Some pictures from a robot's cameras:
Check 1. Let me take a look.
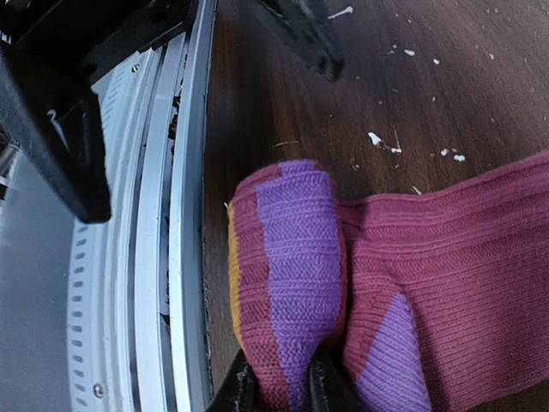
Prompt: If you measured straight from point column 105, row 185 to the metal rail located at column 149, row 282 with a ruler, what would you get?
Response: 8.1 cm

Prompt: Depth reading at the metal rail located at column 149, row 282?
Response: 14.8 cm

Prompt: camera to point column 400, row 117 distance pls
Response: 11.8 cm

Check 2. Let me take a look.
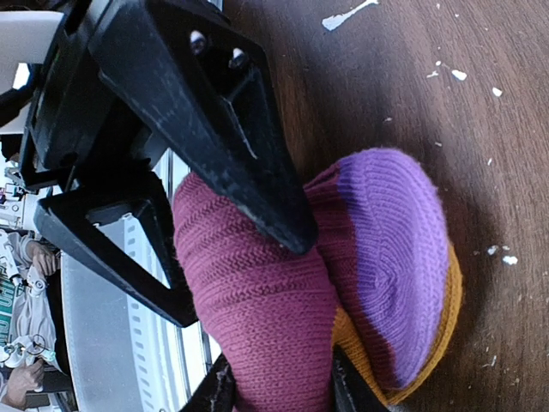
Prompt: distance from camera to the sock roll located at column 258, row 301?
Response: 7.2 cm

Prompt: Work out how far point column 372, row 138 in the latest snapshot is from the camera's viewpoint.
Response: 10.5 cm

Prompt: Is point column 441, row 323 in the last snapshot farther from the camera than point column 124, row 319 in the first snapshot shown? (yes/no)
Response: No

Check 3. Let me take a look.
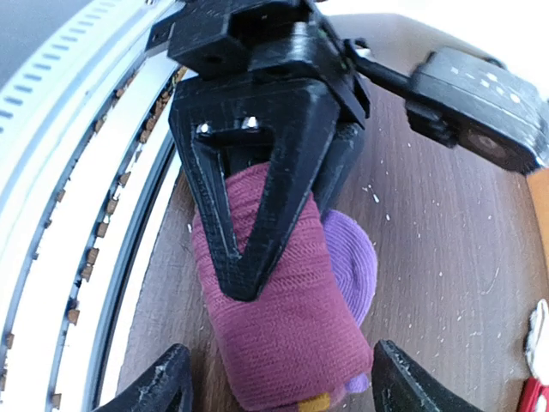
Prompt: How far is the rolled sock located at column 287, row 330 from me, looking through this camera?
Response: 9.1 cm

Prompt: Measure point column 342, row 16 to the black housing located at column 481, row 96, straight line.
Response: 5.8 cm

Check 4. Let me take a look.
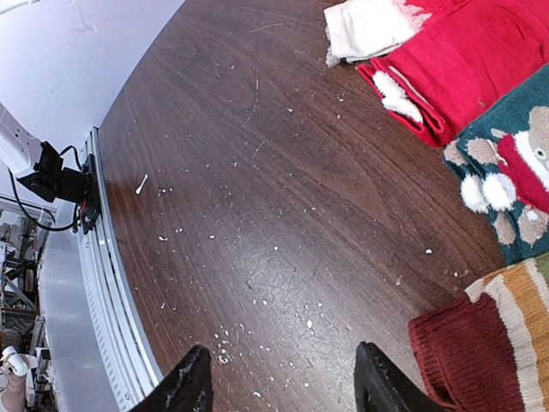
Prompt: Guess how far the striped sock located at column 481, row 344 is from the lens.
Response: 11.2 cm

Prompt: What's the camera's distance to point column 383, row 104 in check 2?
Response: 10.3 cm

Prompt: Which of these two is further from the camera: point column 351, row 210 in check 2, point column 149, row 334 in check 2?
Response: Point column 149, row 334 in check 2

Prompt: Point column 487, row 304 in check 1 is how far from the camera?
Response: 7.5 cm

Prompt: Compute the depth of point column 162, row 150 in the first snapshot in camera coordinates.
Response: 17.9 cm

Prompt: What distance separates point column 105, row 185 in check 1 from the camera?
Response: 8.6 cm

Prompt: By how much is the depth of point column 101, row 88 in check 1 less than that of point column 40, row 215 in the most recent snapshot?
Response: 35.9 cm

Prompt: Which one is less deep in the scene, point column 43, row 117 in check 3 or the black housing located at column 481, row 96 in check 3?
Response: The black housing located at column 481, row 96 in check 3

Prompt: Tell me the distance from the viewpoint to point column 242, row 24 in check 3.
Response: 7.6 cm

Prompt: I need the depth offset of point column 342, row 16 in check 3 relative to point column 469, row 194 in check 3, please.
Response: -15.7 cm

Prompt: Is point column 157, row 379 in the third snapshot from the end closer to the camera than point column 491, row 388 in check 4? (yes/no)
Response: No

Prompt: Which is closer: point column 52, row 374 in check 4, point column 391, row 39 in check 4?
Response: Point column 391, row 39 in check 4

